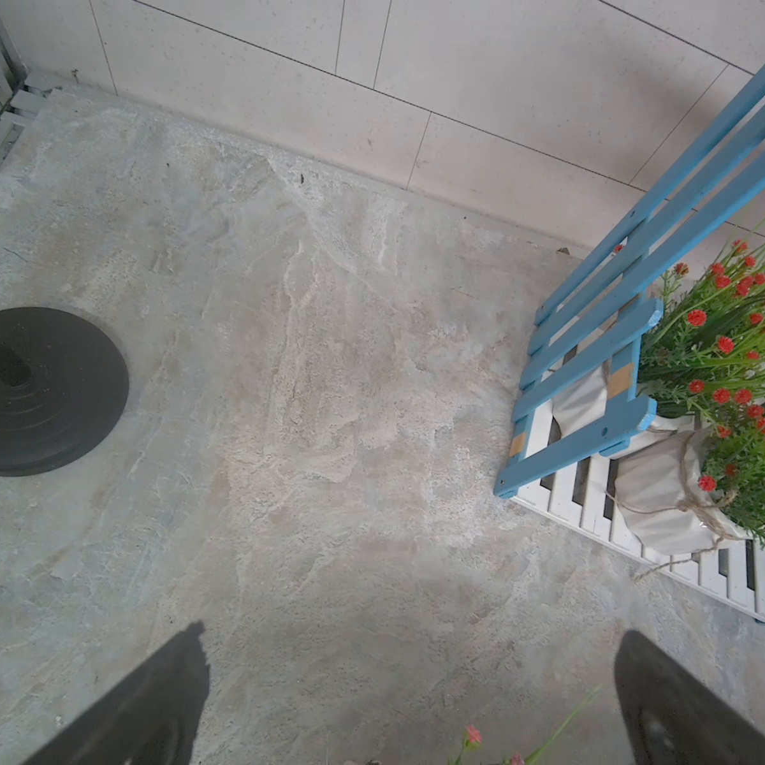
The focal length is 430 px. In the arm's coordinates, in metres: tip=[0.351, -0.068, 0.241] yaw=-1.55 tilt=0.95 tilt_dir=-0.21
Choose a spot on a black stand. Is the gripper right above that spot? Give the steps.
Black stand: pixel (23, 384)
Spot straight below the gripper: (313, 623)
Gap right in the image: about -0.203 m
Gap up in the image: about 0.134 m
Image right, in the arm's axes = (cos(yaw), sin(yaw)) = (cos(-1.55), sin(-1.55)) = (0.021, -1.000)
Image up, in the arm's axes = (-sin(yaw), cos(yaw)) = (1.000, 0.021)
Move = gap right * image right + gap up * image up = -0.203 * (0.021, -1.000) + 0.134 * (1.000, 0.021) = (0.130, 0.206) m
Goal = tip + move = (0.351, -0.068) + (0.130, 0.206) = (0.481, 0.138) m
Length of the move = sqrt(0.130^2 + 0.206^2) = 0.244 m
Lined up (within 0.02 m)? 0.244 >= 0.02, so no
